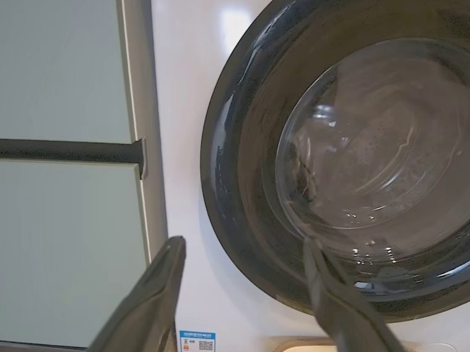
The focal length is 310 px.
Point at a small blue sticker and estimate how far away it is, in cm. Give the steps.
Position in the image: (199, 341)
Endpoints: (180, 349), (215, 349)
Apparent size = 215 - 180 = 35 px
Real size ≈ 6.7 cm
Depth = focal length × real size / apparent size = 310 × 6.7 / 35 = 59.3 cm
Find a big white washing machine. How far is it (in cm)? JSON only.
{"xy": [388, 117], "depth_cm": 37.9}
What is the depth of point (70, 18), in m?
0.323
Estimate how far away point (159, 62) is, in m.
0.343
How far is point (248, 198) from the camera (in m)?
0.400
